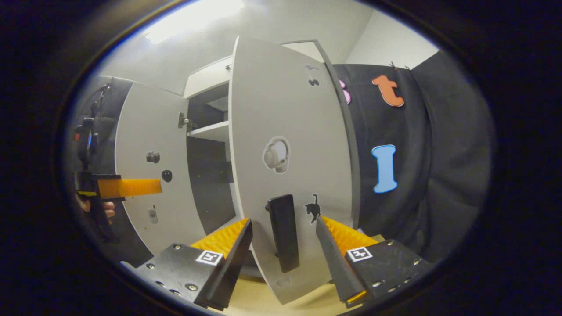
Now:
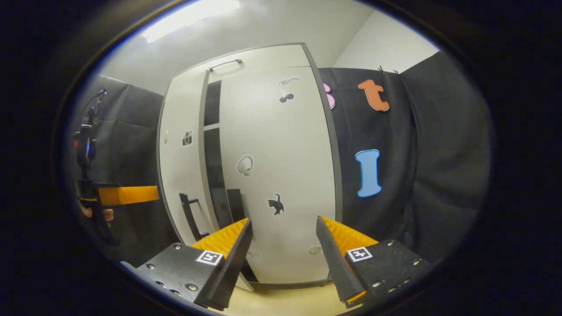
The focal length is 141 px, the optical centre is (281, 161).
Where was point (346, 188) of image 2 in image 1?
[363, 184]
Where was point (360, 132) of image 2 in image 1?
[376, 127]
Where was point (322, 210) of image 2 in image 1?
[339, 206]
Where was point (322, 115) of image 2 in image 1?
[338, 110]
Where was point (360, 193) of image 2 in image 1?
[376, 189]
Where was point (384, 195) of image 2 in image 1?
[399, 192]
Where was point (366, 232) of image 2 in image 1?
[381, 229]
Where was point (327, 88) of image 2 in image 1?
[342, 84]
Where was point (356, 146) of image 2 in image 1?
[372, 141]
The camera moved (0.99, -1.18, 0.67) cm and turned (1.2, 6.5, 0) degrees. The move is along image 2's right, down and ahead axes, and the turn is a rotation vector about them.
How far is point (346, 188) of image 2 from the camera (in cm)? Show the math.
Match in image 1: (363, 184)
Lens distortion: too large to triangulate
Depth by eye ≈ 71.6 cm
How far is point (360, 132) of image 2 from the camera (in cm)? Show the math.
Match in image 1: (376, 127)
Lens distortion: too large to triangulate
Depth by eye ≈ 68.4 cm
